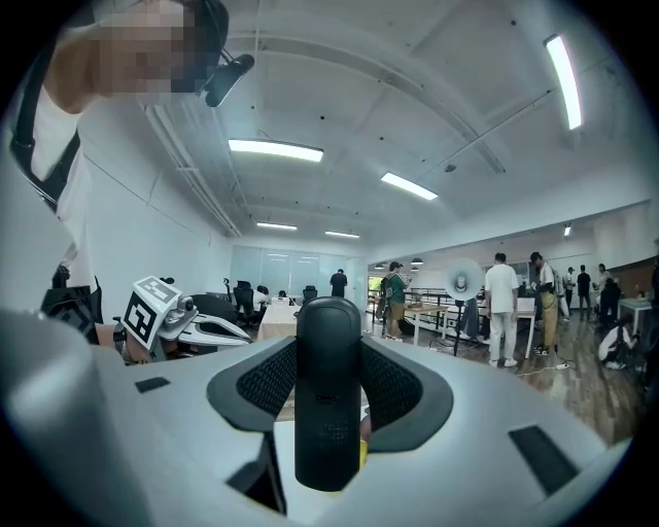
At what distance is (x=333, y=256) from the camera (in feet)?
20.28

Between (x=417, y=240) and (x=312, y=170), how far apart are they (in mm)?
3365

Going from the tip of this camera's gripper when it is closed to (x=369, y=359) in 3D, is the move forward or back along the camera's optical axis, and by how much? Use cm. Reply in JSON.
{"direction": "back", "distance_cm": 2.2}

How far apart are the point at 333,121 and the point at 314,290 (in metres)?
4.92

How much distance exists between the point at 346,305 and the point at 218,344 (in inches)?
7.70

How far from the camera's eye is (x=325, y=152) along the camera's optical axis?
2671mm

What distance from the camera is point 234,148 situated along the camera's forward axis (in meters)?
1.53

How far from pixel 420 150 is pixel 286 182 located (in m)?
3.10

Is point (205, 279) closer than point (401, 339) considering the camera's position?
No

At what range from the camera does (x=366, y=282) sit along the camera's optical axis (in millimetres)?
6401

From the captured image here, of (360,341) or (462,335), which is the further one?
(462,335)

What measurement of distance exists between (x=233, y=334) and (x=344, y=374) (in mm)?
209

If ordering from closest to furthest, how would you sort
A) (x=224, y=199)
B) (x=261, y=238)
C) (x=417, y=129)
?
(x=417, y=129) → (x=224, y=199) → (x=261, y=238)

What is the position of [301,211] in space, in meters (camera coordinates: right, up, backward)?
(-0.916, 1.796, -5.171)

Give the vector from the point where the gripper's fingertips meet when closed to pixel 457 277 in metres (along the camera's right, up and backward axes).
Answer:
(0.501, 0.001, -0.385)

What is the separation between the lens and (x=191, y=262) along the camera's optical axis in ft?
9.69

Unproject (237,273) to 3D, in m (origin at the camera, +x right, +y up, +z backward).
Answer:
(-3.270, -0.350, -5.177)

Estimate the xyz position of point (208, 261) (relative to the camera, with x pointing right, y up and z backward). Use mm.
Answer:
(-3387, 48, -3801)

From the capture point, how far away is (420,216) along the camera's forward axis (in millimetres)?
3925

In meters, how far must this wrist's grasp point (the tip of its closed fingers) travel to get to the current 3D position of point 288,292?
5.72

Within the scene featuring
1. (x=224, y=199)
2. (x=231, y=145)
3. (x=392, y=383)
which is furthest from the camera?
(x=224, y=199)

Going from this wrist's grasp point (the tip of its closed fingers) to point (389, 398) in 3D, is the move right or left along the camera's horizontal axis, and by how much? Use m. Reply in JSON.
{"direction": "right", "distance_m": 0.037}

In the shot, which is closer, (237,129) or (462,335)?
(237,129)

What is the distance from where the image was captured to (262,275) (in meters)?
5.40

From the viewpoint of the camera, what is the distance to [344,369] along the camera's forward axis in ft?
0.31

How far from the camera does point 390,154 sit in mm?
2542

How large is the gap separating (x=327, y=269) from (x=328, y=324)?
5973mm
